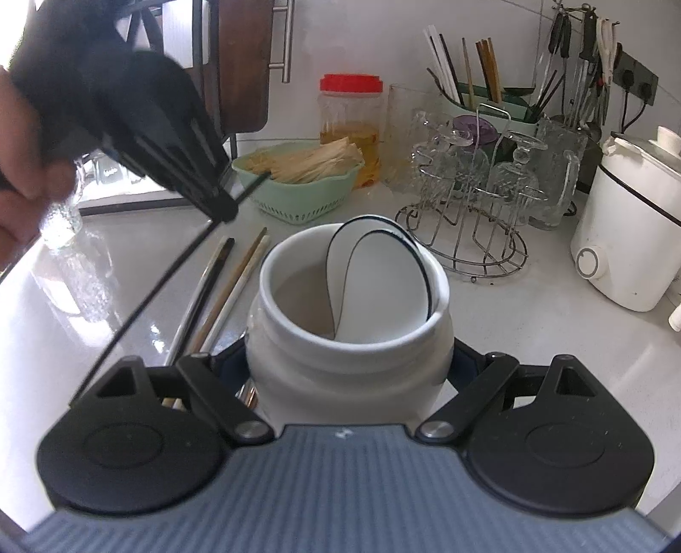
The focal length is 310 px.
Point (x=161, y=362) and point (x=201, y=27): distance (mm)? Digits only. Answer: 352
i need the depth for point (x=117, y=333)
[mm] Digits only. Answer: 215
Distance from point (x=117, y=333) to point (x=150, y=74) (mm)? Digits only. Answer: 224
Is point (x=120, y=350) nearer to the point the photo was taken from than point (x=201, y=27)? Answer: yes
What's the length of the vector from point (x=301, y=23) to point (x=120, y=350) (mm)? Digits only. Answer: 490
